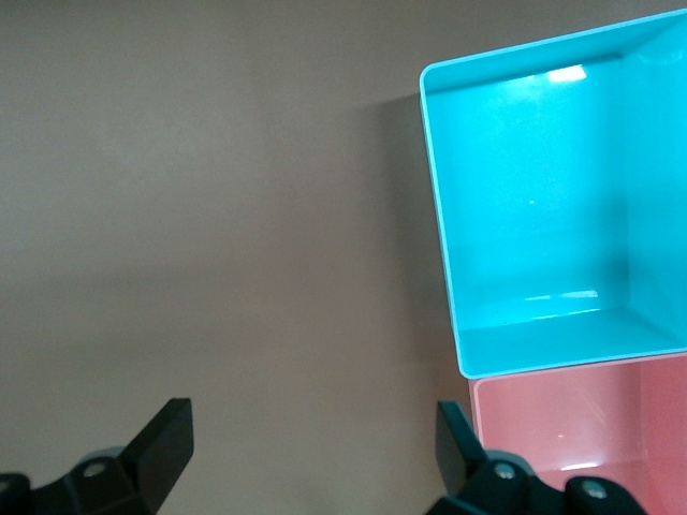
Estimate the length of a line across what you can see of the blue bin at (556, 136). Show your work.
Actual size ≈ 32.2 cm
Edge pixels: (551, 39), (594, 360)
Size in the image = √((594 - 551)² + (360 - 39)²) = 324 px
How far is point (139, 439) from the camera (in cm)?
12.1
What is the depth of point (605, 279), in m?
0.51
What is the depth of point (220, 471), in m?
0.62
